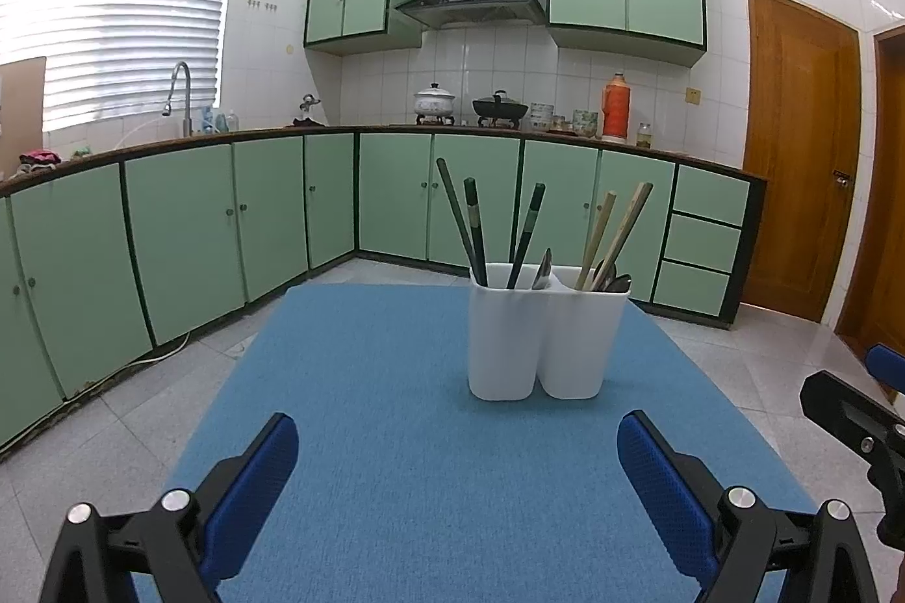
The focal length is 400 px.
If the sink tap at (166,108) were nudged slightly to the right in the image, would the gap between it and the wooden handle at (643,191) in the photo shrink? yes
Which direction, right or left in the image, do you nudge the sink tap to move it farther from the wooden handle? left
Is the claim 'the sink tap is nearer the camera than the wooden handle' true? no
